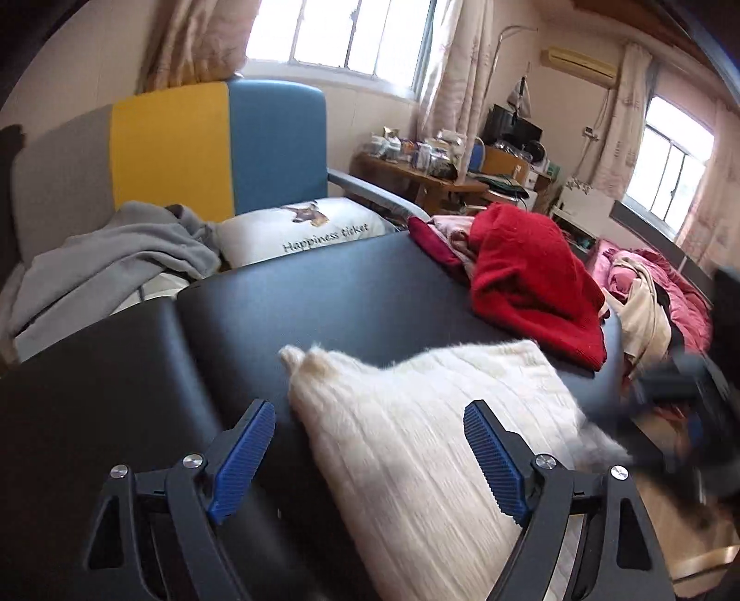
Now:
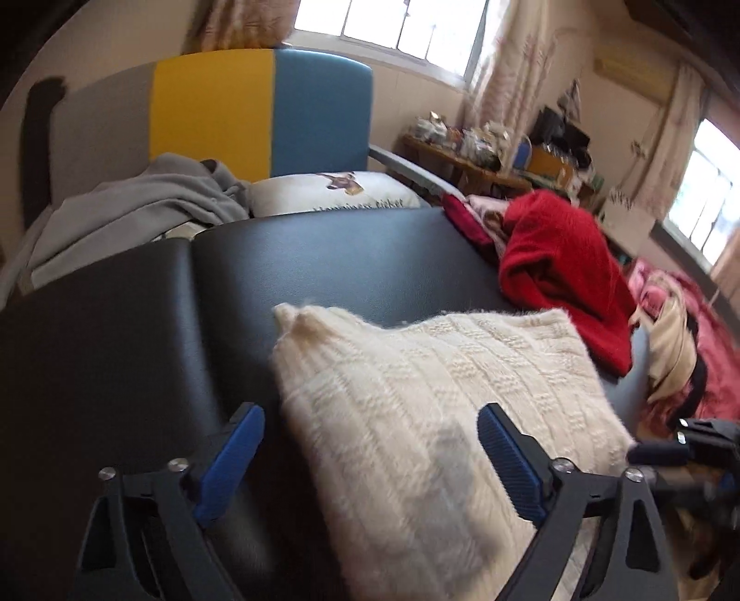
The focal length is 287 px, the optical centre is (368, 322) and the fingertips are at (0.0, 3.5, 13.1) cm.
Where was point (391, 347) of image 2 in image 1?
[389, 386]
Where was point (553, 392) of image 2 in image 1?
[529, 410]
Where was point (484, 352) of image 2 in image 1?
[468, 382]
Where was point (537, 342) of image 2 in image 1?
[511, 369]
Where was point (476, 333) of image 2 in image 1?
[458, 365]
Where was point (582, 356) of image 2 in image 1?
[551, 376]
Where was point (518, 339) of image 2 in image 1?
[495, 367]
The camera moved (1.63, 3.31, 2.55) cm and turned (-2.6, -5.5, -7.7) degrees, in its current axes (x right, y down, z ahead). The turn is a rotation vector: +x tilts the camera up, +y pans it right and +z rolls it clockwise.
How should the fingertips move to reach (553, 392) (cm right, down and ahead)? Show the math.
In image 1: (529, 410)
Lens distortion: too large to triangulate
Depth ~ 15.6 cm
Right of the camera ~ 12.2 cm
Down from the camera ~ 4.6 cm
From the fingertips = (right, down, depth) - fingertips = (12.2, 4.6, 15.6) - (0.0, 3.5, 13.1) = (12.2, 1.1, 2.5) cm
Between the fingers? no
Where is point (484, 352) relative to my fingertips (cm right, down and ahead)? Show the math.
In image 1: (468, 382)
Lens distortion: too large to triangulate
Depth ~ 18.0 cm
Right of the camera ~ 7.7 cm
Down from the camera ~ 2.0 cm
From the fingertips = (right, down, depth) - fingertips = (7.7, 2.0, 18.0) - (0.0, 3.5, 13.1) = (7.7, -1.5, 4.9) cm
Between the fingers? no
